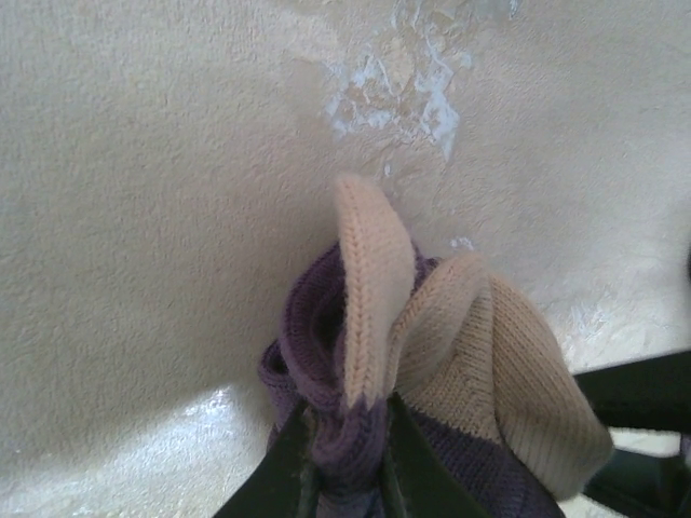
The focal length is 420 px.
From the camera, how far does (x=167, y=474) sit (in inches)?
4.02

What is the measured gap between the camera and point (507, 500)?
0.089 m

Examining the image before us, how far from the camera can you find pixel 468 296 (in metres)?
0.091

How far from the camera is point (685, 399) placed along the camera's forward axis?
0.263 ft

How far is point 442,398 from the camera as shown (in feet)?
0.301

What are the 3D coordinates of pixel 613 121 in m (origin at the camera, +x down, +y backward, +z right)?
(-0.050, -0.156, 0.102)

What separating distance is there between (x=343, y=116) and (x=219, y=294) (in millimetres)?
53

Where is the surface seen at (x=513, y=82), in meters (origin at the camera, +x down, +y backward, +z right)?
(-0.054, -0.129, 0.053)

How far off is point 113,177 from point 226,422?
0.212ft

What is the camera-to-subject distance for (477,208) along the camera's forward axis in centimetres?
13.2

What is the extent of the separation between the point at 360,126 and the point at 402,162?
0.053ft

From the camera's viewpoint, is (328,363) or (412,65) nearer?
(328,363)

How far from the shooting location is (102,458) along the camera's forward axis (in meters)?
0.094

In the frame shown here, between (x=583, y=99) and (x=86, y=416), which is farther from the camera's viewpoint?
(x=583, y=99)

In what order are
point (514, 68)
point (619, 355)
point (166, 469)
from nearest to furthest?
point (166, 469)
point (514, 68)
point (619, 355)

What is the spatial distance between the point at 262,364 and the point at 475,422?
0.170ft

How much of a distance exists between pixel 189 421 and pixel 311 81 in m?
0.087

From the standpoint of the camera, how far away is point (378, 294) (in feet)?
0.244

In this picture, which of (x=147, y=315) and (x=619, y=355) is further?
(x=619, y=355)

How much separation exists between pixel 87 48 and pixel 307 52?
0.045 meters

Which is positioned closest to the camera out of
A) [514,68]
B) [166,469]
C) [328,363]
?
[328,363]

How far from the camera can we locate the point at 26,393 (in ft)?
0.279

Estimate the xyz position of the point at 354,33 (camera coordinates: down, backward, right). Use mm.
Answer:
(-55, -103, 3)
